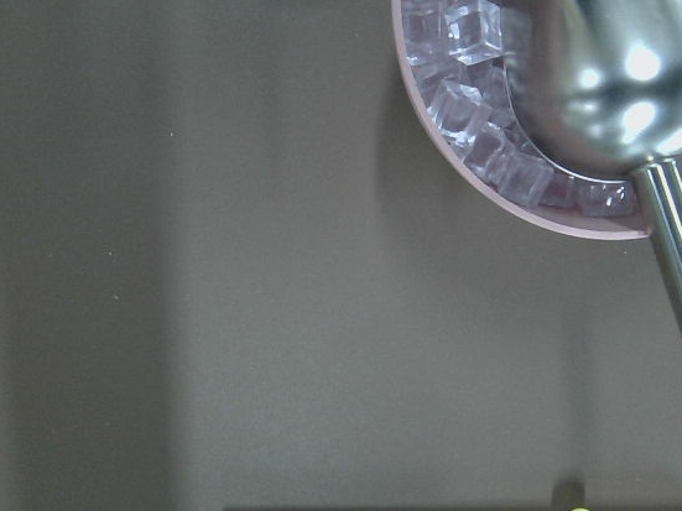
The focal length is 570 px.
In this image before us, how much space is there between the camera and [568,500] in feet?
1.188

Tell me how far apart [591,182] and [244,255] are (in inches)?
7.39

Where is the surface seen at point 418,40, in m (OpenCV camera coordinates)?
(0.036, -0.101, 0.266)

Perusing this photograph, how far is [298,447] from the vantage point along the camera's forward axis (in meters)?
0.346

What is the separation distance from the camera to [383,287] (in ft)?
1.107

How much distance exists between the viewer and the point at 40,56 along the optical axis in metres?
0.310

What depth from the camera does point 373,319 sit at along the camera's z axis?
0.339 meters

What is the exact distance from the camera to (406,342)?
1.124ft

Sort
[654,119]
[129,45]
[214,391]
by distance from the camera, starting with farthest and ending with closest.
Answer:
[214,391]
[129,45]
[654,119]

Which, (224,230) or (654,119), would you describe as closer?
(654,119)

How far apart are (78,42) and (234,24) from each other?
0.274 ft

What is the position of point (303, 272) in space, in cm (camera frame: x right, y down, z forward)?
(-2.1, 1.0, 33.3)

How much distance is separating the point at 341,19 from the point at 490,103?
4.12 inches

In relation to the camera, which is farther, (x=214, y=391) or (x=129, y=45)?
(x=214, y=391)

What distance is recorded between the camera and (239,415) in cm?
34.1

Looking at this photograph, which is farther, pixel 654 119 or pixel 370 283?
pixel 370 283

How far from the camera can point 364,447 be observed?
0.349 meters

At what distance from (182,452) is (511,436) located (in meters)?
0.200

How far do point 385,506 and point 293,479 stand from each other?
60 mm

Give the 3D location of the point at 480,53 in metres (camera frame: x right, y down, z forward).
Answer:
(0.066, -0.096, 0.269)

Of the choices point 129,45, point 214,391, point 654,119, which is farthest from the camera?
point 214,391

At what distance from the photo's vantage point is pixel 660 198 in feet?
0.766

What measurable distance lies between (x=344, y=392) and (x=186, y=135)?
0.573 feet
